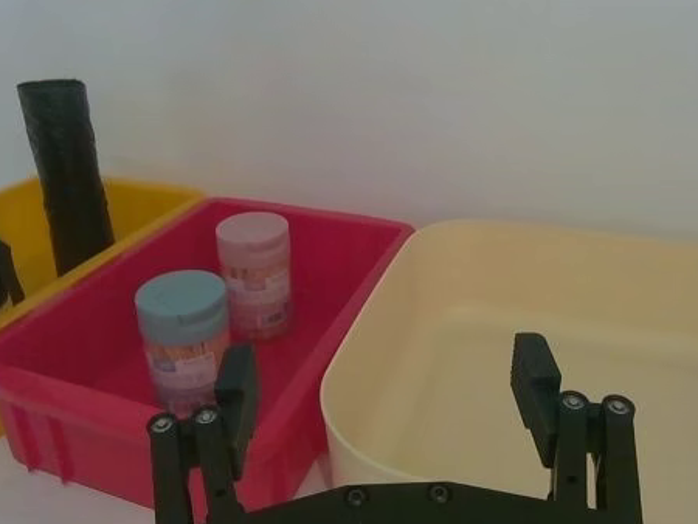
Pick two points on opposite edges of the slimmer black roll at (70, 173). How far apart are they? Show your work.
True size ≈ 4.0 cm
Edge pixels: (40, 179), (97, 168)
Apparent size = √((97 − 40)² + (179 − 168)²) = 58 px
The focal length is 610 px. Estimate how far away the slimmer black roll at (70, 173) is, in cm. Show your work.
Depth = focal length × true size / apparent size = 610 × 4.0 / 58 = 42.1 cm
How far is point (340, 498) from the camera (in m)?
0.11
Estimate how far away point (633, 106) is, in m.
0.41
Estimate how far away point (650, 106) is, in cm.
40.5
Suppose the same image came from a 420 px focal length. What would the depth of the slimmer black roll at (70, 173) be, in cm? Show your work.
Depth = focal length × true size / apparent size = 420 × 4.0 / 58 = 29.0 cm
